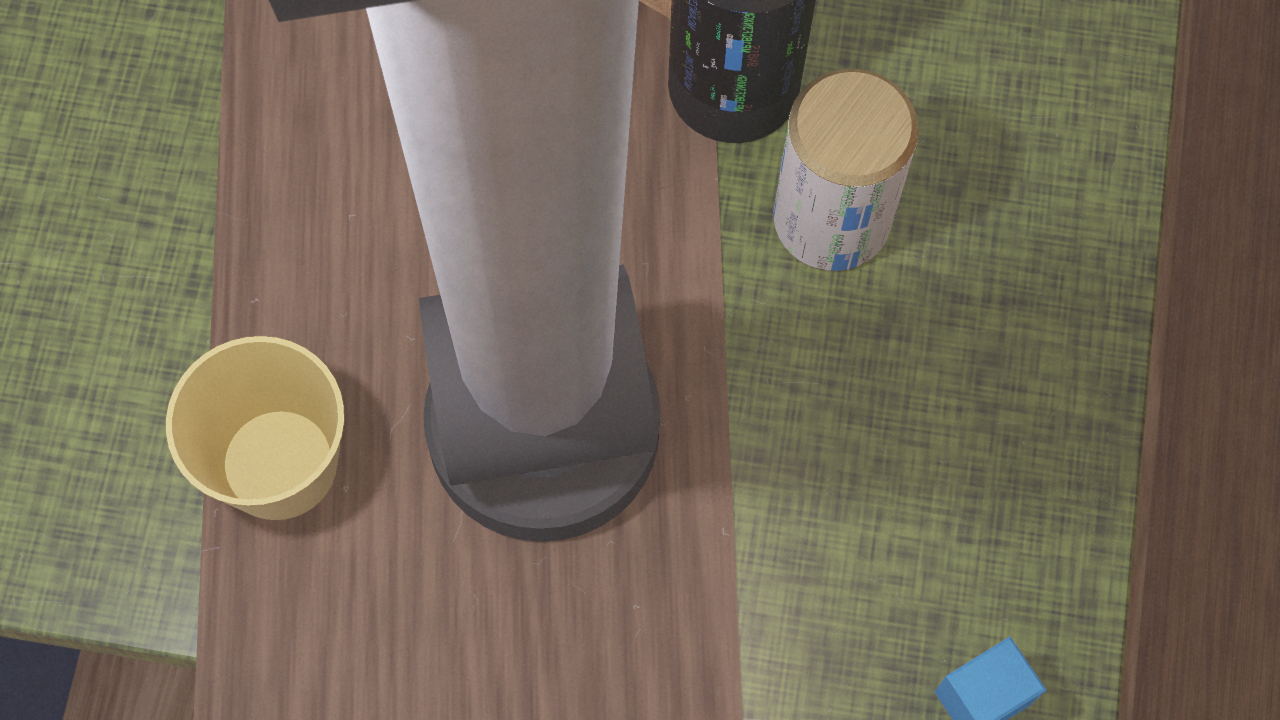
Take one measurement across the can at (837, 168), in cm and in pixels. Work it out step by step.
Physical size ≈ 6.4 cm
Opposite edges: (782, 159), (905, 180)
Size in pixels = sqrt((905 - 782)^2 + (180 - 159)^2) = 125 px
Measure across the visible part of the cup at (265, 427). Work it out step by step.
Physical size ≈ 9.1 cm
Opposite edges: (167, 411), (340, 440)
Size in pixels = sqrt((340 - 167)^2 + (440 - 411)^2) = 175 px
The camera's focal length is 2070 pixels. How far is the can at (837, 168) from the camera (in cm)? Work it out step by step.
Depth = focal length * physical size / size in pixels = 2070 * 6.4 / 125 = 106.0 cm
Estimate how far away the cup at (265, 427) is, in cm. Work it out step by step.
Depth = focal length * physical size / size in pixels = 2070 * 9.1 / 175 = 107.6 cm
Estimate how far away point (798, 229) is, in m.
1.12
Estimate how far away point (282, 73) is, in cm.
119.1
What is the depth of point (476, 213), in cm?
63.9
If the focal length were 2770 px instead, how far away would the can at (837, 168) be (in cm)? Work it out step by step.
Depth = focal length * physical size / size in pixels = 2770 * 6.4 / 125 = 141.8 cm
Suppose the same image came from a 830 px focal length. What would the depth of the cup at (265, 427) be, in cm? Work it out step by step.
Depth = focal length * physical size / size in pixels = 830 * 9.1 / 175 = 43.2 cm
